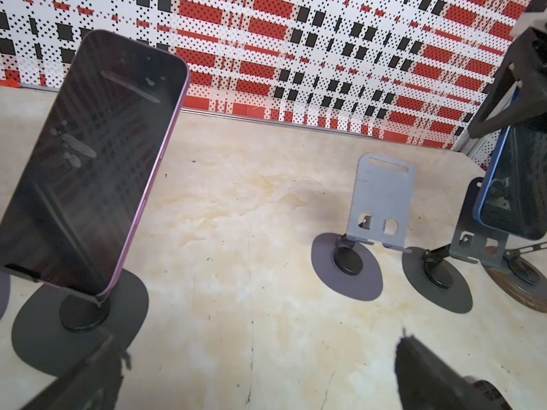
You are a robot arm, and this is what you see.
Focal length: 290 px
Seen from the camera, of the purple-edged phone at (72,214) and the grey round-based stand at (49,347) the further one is the grey round-based stand.
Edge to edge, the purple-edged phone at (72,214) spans 2.8 in.
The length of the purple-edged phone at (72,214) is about 5.7 in.
